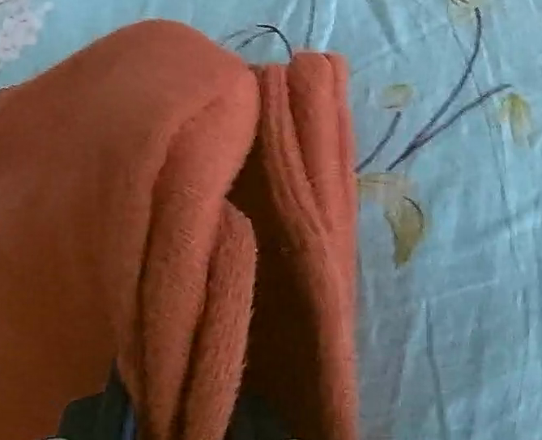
How far into the scene is the spot at 388,171, counting from the camera? -> 146 mm
Find the depth of the spot at 153,363. -> 86 mm
Does the spot at 276,144 lie beyond 70 mm of the camera? (yes/no) -> yes
Need to know if the spot at 492,118 is further from the camera than the spot at 298,348. (yes/no) -> yes
How far off is the spot at 388,171 from the spot at 276,144? -> 38 mm
Relative to the camera, is the spot at 309,117 nearer than the spot at 189,375? (yes/no) -> no
